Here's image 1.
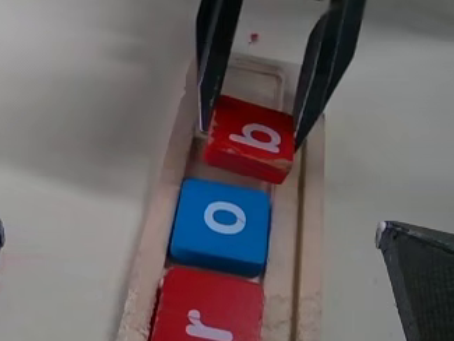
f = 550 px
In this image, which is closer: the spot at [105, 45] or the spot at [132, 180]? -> the spot at [132, 180]
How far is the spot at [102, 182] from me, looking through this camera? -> 0.201 m
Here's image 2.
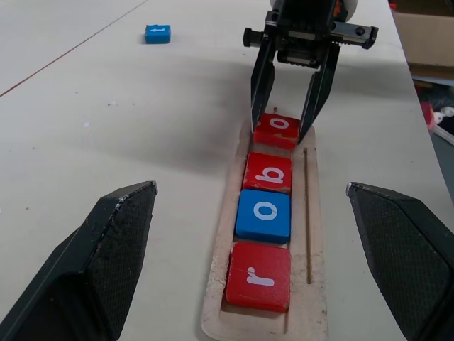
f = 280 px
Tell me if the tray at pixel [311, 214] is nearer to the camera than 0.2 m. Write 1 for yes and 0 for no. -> 1
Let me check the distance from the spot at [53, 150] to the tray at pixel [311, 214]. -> 0.194 m
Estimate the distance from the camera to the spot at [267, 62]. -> 0.209 m
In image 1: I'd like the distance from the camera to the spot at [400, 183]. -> 0.220 m
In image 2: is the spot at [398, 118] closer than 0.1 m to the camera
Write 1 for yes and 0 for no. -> 0
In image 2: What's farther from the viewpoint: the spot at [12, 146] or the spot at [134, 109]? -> the spot at [134, 109]
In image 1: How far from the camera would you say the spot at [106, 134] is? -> 0.218 m
